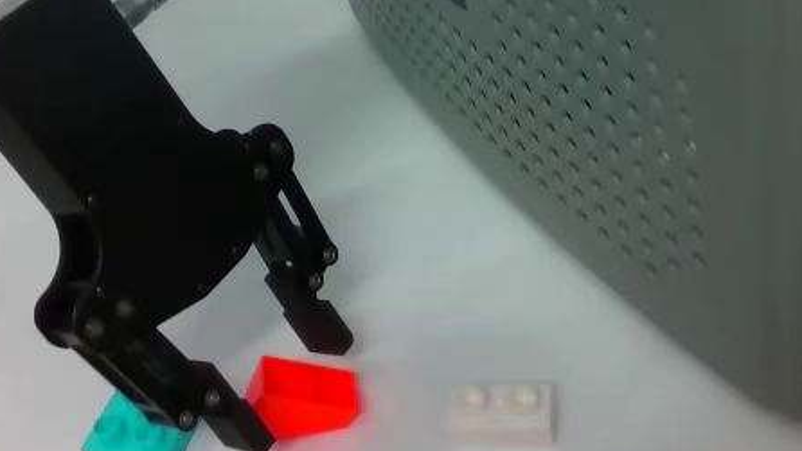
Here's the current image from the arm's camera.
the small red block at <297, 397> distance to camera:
0.345 meters
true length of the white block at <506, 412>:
0.032 meters
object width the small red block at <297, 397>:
0.023 meters
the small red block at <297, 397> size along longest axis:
0.035 meters
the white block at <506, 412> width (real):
0.018 meters
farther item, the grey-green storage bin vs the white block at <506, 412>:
the white block
